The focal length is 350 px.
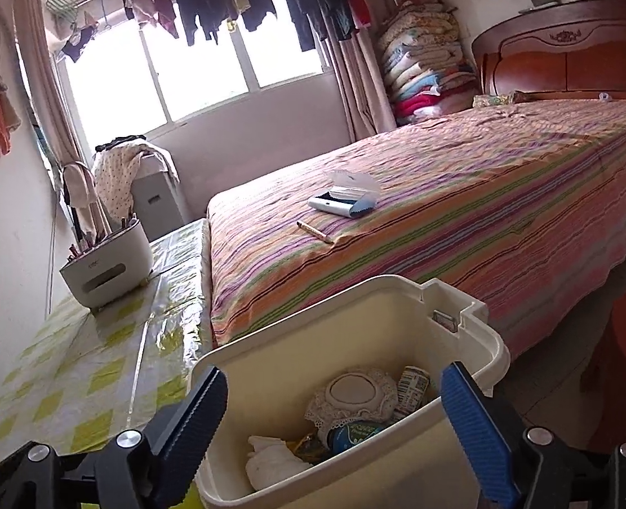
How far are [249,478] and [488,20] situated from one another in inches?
112.11

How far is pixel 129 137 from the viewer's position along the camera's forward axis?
7.087 feet

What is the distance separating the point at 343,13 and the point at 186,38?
120.7cm

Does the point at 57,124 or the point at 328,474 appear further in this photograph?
the point at 57,124

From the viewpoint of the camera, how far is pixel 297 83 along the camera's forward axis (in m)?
2.822

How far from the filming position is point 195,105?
2653 millimetres

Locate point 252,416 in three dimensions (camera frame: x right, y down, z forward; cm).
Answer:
(-6.0, 15.4, 30.4)

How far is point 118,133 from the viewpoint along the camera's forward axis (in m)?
2.466

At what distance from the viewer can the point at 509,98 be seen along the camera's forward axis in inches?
67.68

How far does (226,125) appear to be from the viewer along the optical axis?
2.741m

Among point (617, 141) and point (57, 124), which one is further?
point (57, 124)

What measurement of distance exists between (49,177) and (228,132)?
160.1 centimetres

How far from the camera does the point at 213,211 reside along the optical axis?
4.426ft

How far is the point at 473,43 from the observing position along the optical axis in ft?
6.895

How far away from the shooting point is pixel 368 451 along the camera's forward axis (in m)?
0.159

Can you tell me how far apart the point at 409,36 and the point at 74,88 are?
2811mm

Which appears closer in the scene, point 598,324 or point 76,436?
point 76,436

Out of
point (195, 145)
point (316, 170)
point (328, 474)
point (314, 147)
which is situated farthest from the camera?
point (314, 147)

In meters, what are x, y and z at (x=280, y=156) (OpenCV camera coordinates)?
(-0.285, -0.856, 2.938)

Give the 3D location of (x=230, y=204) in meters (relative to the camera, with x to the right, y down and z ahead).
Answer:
(-0.299, -0.180, 1.219)

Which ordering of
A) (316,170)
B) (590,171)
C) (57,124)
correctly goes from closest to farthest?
(590,171) < (316,170) < (57,124)

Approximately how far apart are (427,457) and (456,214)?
1.304 feet

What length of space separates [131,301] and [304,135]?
263.1cm
